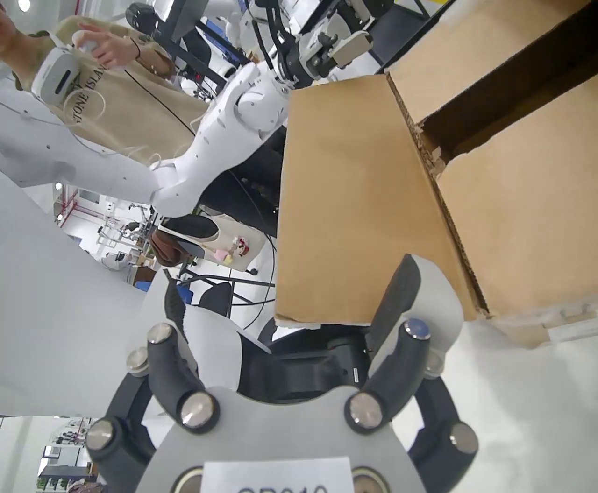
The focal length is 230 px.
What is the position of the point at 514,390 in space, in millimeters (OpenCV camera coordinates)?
(215, 143, 202)

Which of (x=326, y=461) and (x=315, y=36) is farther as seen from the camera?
(x=315, y=36)

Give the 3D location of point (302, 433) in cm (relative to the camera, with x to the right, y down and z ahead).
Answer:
(0.2, 4.9, 5.7)

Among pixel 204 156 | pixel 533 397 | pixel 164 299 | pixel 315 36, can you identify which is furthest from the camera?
pixel 204 156

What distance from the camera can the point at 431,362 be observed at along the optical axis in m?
0.075

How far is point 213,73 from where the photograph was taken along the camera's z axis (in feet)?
1.888

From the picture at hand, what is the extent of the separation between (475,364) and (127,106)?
39.33 inches

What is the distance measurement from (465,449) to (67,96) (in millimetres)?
1014

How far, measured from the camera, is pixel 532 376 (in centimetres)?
19.5

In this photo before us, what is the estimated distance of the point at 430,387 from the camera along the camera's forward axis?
0.251 ft

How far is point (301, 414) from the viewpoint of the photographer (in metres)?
0.060

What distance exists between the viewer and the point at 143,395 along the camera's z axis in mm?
76

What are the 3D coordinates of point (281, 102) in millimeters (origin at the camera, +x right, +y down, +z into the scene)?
(-23, -248, 395)

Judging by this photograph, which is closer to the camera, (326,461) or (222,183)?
(326,461)

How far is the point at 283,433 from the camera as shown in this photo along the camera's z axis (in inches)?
2.27

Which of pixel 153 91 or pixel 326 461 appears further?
pixel 153 91

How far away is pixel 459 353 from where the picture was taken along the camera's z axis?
9.87 inches

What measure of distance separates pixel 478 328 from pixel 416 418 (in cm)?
12.9

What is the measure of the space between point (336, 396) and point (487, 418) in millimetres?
271

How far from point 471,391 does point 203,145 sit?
0.582 m

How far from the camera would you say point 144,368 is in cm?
7.6

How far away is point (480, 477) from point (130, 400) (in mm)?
319

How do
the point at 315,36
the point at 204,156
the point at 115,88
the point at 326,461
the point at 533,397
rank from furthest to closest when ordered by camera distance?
1. the point at 115,88
2. the point at 204,156
3. the point at 315,36
4. the point at 533,397
5. the point at 326,461
